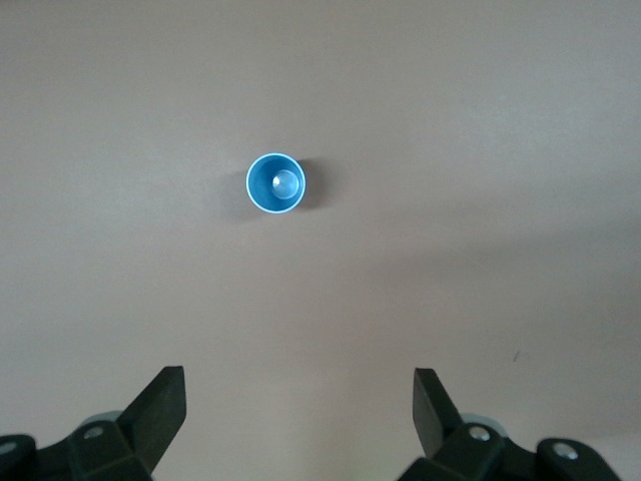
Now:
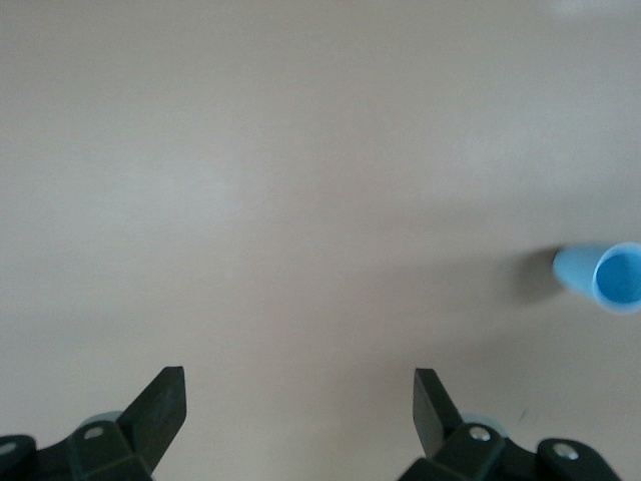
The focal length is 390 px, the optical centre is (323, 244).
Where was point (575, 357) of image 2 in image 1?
[562, 297]
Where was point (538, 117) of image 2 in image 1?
[516, 80]
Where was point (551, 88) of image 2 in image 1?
[526, 53]
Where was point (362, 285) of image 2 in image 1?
[365, 242]
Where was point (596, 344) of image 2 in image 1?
[580, 284]
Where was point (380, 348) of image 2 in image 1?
[385, 298]
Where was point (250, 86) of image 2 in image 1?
[255, 69]
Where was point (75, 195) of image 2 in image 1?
[106, 178]
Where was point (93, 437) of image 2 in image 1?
on the gripper
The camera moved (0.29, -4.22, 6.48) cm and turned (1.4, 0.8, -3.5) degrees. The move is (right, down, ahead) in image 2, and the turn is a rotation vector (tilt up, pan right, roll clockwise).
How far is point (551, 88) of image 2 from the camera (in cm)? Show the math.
Same point in image 1: (526, 53)
Lens distortion: small
Corrected for the turn = (526, 53) rotated by (-1.4, -0.8, 3.5) degrees = (528, 78)
Shift in x = 528 - 551 = -23 px
Pixels from centre = 528 - 323 = 205 px
Depth = (focal length * move right - pixels from centre * move ahead) / shift = (390 * 0.29 - 205 * 6.48) / (-23) = (113.1 - 1328.4) / (-23) = -1215.3 / (-23) = 52.8 cm
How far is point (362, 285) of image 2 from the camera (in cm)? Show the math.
Same point in image 1: (365, 242)
Lens distortion: small
Corrected for the turn = (365, 242) rotated by (-1.4, -0.8, 3.5) degrees = (359, 254)
Shift in y = 254 - 285 = -31 px
Pixels from centre = 254 - 244 = 10 px
Depth = (focal length * move down - pixels from centre * move ahead) / shift = (390 * (-4.22) - 10 * 6.48) / (-31) = (-1645.8 - 64.8) / (-31) = -1710.6 / (-31) = 55.2 cm
